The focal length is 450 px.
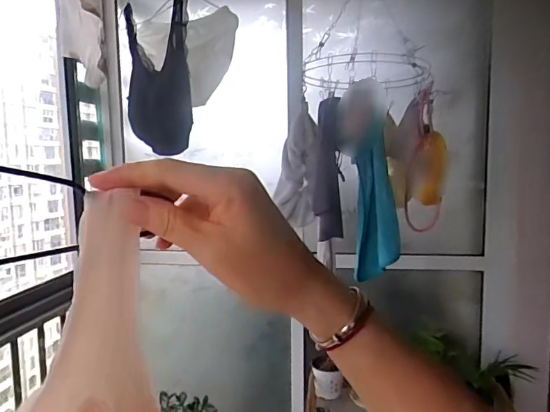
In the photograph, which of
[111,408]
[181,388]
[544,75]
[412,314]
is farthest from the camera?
[181,388]

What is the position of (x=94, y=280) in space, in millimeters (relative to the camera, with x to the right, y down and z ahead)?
(-104, 42, 258)

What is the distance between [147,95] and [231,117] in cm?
55.1

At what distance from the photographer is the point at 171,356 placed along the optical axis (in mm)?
1841

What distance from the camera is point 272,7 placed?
4.816ft

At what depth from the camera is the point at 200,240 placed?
0.849ft

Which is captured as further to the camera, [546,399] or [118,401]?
[546,399]

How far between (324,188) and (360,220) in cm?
10.8

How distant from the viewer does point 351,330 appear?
0.28 metres

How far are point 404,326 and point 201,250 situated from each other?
1.40 m

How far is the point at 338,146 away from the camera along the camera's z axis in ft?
3.43

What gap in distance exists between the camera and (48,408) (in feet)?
0.83

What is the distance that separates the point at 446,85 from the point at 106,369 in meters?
1.46

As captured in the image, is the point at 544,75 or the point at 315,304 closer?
the point at 315,304

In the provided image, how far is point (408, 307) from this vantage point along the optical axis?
149.7cm

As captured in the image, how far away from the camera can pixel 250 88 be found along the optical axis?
1553mm

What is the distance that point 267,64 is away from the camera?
153.3 cm

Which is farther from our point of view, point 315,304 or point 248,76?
point 248,76

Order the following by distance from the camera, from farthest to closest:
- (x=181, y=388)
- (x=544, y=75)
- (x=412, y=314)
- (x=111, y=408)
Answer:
(x=181, y=388) → (x=412, y=314) → (x=544, y=75) → (x=111, y=408)

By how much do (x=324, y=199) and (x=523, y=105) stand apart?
73.4 centimetres

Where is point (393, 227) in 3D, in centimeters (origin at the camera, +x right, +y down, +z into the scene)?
(24.7, 4.4, 94.2)

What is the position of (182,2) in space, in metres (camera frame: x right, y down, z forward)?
(-0.191, -0.418, 0.924)

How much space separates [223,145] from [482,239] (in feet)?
3.06
